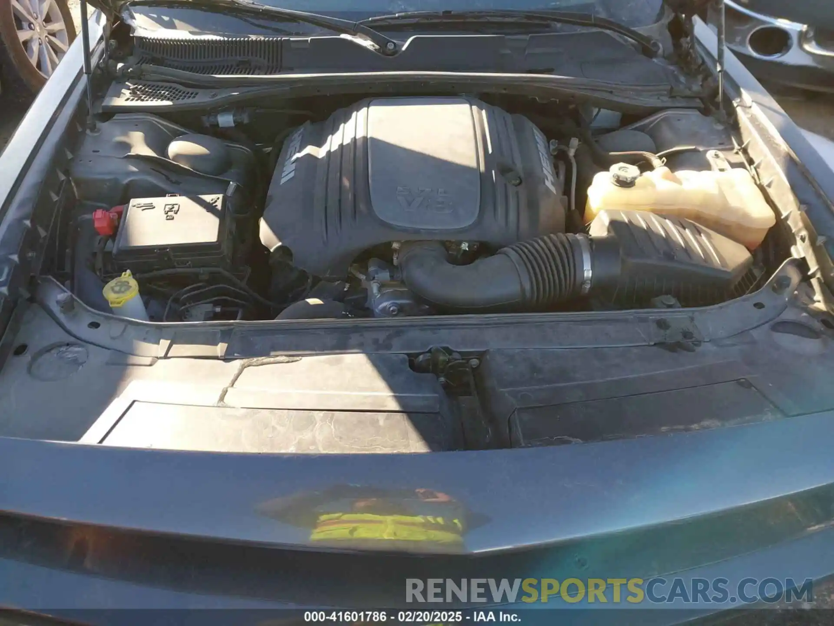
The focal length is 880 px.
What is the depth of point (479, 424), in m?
1.482
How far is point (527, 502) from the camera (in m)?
1.197
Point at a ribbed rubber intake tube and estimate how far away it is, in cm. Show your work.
Location: (500, 274)
Edges: (404, 279), (590, 271)
Size in the image = sqrt((590 - 404)^2 + (279 - 271)^2) = 186 px
Physical size: about 35.5 cm
Distance = focal length * physical size / size in the image = 880 * 35.5 / 186 = 168.0 cm
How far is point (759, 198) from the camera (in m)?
1.807
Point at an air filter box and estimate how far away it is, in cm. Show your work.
Location: (662, 260)
Edges: (594, 251), (749, 270)
Size in the image = sqrt((749 - 594)^2 + (270 - 251)^2) = 156 px
Physical size: about 30.4 cm
Distance = focal length * physical size / size in the image = 880 * 30.4 / 156 = 171.5 cm
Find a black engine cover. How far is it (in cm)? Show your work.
Location: (410, 180)
Edges: (268, 198), (551, 163)
Size in the image = sqrt((551 - 268)^2 + (198 - 163)^2) = 285 px
Physical size: about 57.5 cm
Distance = focal length * physical size / size in the image = 880 * 57.5 / 285 = 177.5 cm
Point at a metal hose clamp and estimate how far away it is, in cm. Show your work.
Location: (585, 263)
Edges: (584, 234), (587, 292)
Size in the image = sqrt((587 - 584)^2 + (292 - 234)^2) = 58 px
Physical size: about 11.0 cm
Distance = focal length * physical size / size in the image = 880 * 11.0 / 58 = 166.9 cm
